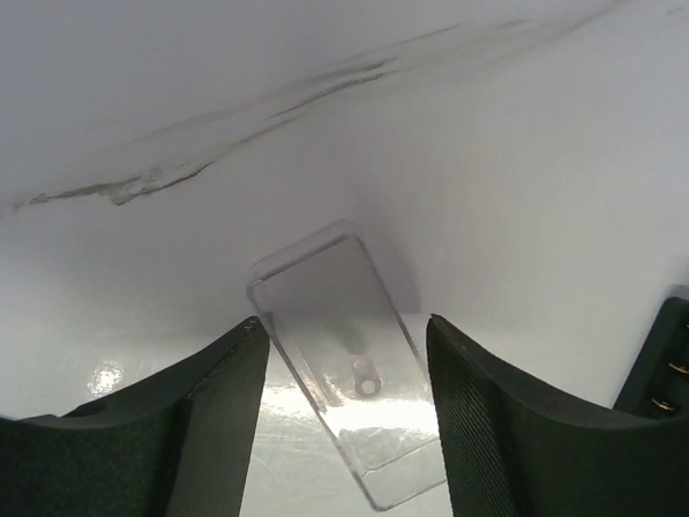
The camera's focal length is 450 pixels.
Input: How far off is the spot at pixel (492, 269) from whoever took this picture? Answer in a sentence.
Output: The camera sees the spot at pixel (492, 269) at a depth of 0.161 metres.
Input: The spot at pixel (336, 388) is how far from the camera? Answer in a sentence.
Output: The spot at pixel (336, 388) lies at roughly 0.165 metres from the camera.
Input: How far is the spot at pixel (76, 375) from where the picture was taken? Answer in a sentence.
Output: In this image, the depth of the spot at pixel (76, 375) is roughly 0.154 metres.
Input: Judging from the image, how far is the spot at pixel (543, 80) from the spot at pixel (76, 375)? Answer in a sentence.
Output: A straight line from the spot at pixel (543, 80) to the spot at pixel (76, 375) would be 0.186 metres long.
